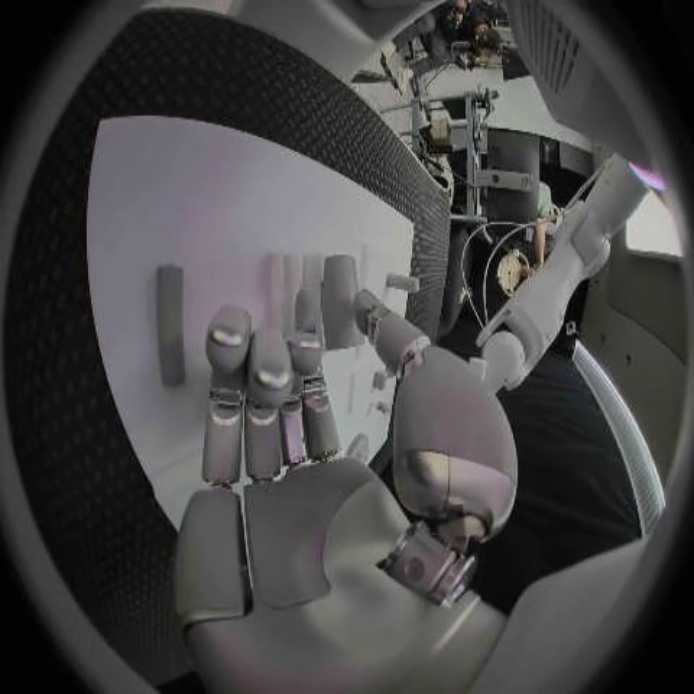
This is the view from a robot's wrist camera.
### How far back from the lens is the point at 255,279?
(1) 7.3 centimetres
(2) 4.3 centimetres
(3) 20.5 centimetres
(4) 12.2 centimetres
4

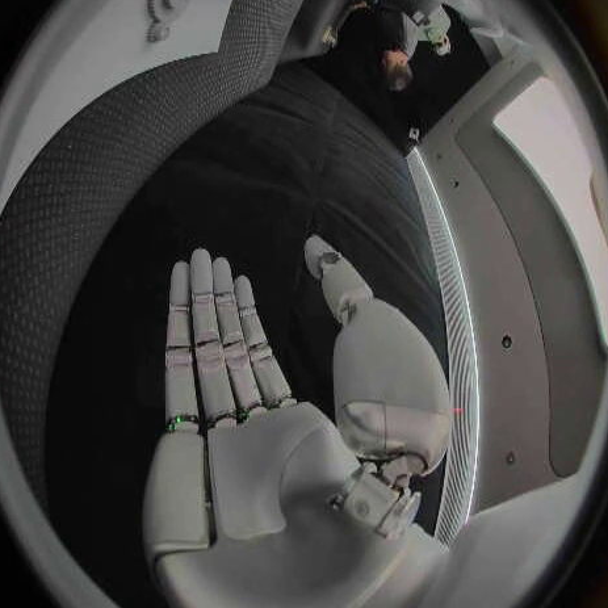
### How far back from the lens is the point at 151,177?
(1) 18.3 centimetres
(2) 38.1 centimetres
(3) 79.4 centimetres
1

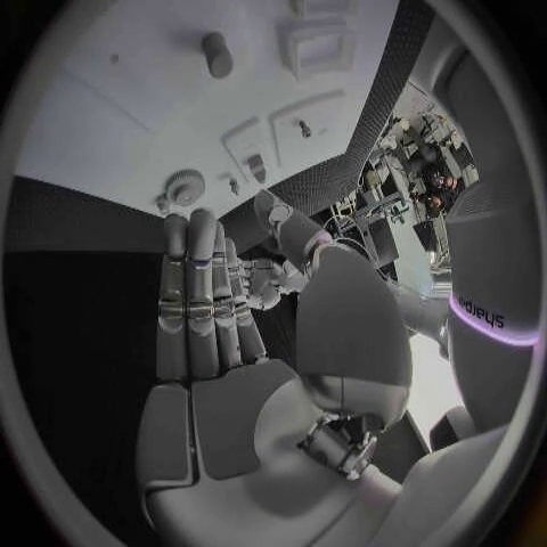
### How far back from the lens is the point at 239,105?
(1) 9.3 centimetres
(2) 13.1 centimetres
2

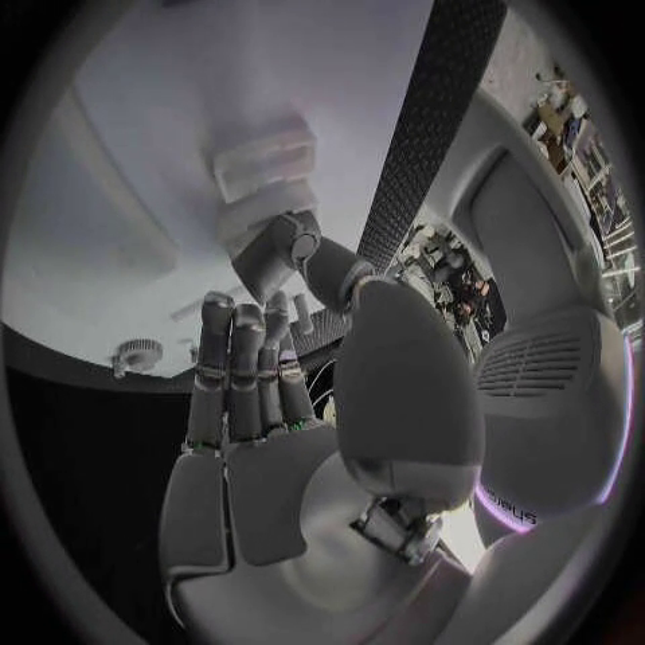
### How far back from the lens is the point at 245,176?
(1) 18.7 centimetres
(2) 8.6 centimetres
2

